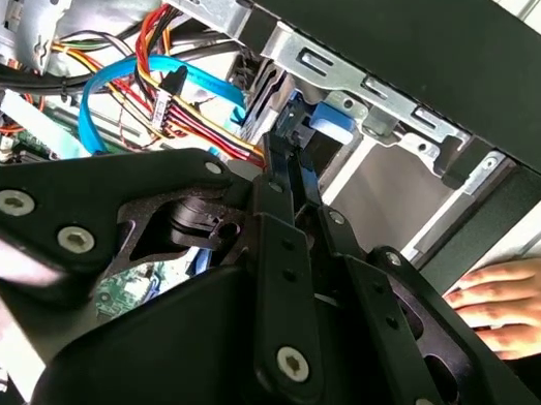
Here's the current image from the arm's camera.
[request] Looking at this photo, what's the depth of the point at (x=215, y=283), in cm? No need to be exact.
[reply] 8 cm
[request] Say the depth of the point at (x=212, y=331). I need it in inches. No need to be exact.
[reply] 3 in
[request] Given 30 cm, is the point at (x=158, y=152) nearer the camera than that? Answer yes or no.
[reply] yes
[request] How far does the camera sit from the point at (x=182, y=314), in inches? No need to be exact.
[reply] 3 in
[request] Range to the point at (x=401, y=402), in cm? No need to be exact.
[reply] 7 cm
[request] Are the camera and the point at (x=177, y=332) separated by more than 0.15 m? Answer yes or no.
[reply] no
